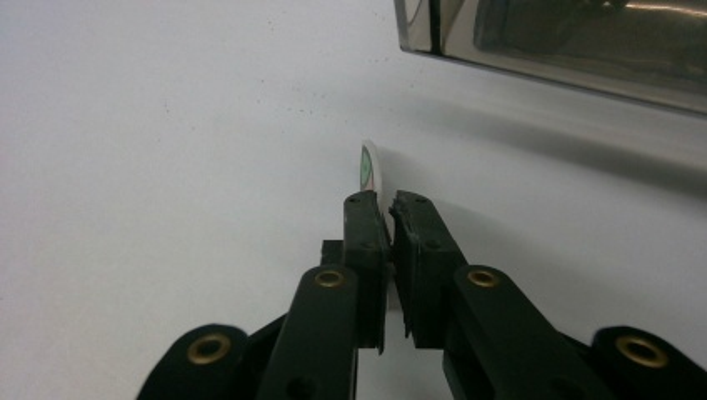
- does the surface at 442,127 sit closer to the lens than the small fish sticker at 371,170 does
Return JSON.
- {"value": false}
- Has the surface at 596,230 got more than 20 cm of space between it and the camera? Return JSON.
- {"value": false}
